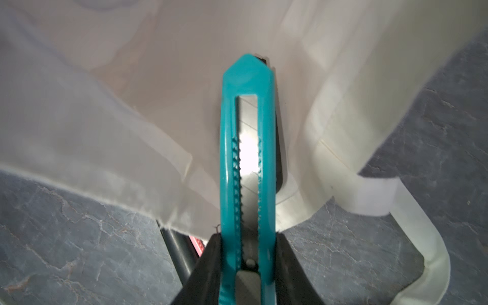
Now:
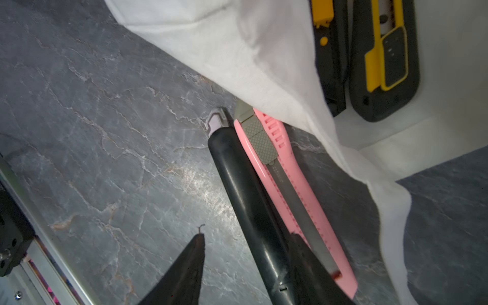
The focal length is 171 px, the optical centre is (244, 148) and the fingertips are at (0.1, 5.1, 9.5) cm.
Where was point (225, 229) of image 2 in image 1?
[167, 272]
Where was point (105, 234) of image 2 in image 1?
[64, 288]
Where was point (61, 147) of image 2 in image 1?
[19, 214]
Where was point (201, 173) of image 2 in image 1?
[148, 231]
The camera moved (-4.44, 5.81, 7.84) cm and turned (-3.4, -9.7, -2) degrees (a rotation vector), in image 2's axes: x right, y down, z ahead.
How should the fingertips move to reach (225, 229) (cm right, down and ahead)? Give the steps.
Match in image 1: (167, 272)
Lens distortion: small
Corrected for the turn = (167, 272) rotated by (3.4, 9.7, 2) degrees = (198, 249)
Shift in x = 198 − 225 = -27 px
Pixels from centre = 198 − 244 = -46 px
Depth = (focal length × move right − pixels from centre × move ahead) / shift = (171 × (-4.44) − (-46) × 7.84) / (-27) = (-759.24 − (-360.64)) / (-27) = -398.6 / (-27) = 14.8 cm
Right of the camera ≈ -1.6 cm
Down from the camera ≈ 6.5 cm
From the fingertips = (right, down, depth) − fingertips = (-1.6, 6.5, 14.8) − (0.1, 5.1, 9.5) = (-1.7, 1.4, 5.3) cm
Between the fingers? no
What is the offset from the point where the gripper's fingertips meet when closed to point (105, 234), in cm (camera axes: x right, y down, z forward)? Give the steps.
Match in image 1: (64, 288)
Lens distortion: small, but non-square pixels can throw off triangulation
Estimated depth ≈ 18.1 cm
Right of the camera ≈ -14.7 cm
Down from the camera ≈ 8.5 cm
From the fingertips = (right, down, depth) − fingertips = (-14.7, 8.5, 18.1) − (0.1, 5.1, 9.5) = (-14.8, 3.4, 8.6) cm
Between the fingers? no
